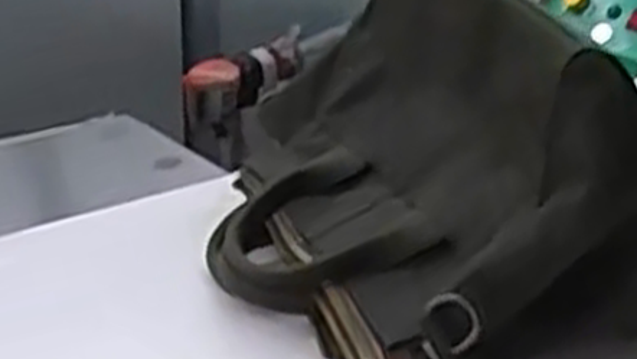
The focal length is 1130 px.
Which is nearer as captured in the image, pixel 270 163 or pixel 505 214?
pixel 505 214

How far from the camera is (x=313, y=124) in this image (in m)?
0.79

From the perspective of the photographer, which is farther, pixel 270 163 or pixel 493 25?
pixel 270 163

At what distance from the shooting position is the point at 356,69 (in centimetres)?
75.1

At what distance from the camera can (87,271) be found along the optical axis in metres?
0.70

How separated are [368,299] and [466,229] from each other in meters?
0.07

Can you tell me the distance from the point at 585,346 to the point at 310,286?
16.2 centimetres

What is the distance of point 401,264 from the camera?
2.089 feet

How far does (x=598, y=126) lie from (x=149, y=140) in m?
0.51

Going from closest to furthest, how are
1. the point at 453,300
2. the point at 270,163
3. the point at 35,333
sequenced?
the point at 453,300, the point at 35,333, the point at 270,163

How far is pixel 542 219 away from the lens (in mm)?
566

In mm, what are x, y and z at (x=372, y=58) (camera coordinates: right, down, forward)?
(36, -80, 743)

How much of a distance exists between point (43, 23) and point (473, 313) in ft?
2.62

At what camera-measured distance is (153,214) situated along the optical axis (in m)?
0.79

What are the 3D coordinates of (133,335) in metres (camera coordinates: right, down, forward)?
(-0.101, 0.085, 0.624)

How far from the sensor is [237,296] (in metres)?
0.67

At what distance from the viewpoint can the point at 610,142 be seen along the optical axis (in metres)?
0.55

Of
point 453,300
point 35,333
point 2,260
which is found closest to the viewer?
point 453,300

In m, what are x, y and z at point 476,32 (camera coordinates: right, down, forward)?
(0.094, -0.088, 0.672)

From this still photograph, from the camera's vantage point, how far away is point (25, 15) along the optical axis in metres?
1.22

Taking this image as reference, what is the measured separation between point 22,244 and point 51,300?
0.314 ft

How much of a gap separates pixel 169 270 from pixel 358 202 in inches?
4.85

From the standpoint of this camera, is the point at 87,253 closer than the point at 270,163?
Yes
